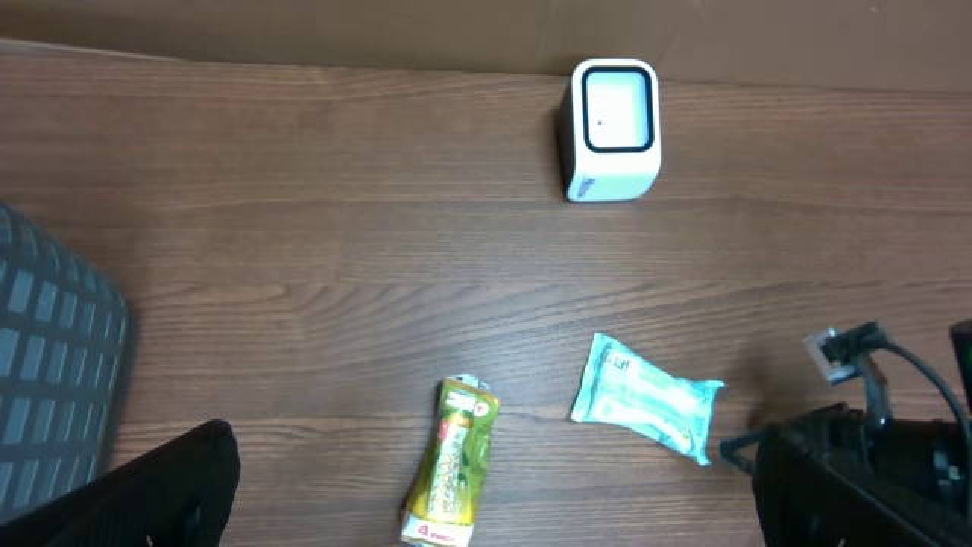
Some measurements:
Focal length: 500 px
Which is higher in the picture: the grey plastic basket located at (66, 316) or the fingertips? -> the grey plastic basket located at (66, 316)
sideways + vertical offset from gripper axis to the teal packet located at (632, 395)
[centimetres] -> 13.6 to the right, 23.7 down
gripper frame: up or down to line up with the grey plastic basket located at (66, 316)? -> down
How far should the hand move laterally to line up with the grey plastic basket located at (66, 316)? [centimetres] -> 28.4 to the left
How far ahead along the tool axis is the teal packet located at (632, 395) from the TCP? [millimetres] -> 300
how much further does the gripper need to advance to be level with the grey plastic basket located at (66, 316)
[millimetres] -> 210
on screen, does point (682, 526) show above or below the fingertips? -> below
